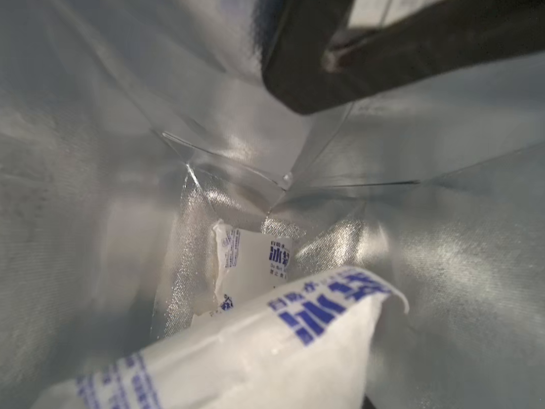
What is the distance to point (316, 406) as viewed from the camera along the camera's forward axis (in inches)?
2.64

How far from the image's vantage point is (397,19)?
6.7 cm

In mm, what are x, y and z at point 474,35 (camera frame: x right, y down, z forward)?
(32, -25, 58)

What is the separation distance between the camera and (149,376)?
56 mm

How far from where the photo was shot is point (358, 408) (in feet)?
0.254

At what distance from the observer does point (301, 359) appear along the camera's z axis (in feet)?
0.213

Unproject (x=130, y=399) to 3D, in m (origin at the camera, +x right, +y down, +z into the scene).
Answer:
(-0.024, 0.030, 0.056)

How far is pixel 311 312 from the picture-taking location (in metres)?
0.071

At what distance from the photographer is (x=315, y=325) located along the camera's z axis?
0.069 metres

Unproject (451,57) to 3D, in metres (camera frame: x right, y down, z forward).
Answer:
(0.031, -0.024, 0.064)

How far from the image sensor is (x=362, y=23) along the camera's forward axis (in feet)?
0.224

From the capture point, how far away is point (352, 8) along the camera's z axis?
0.210 ft
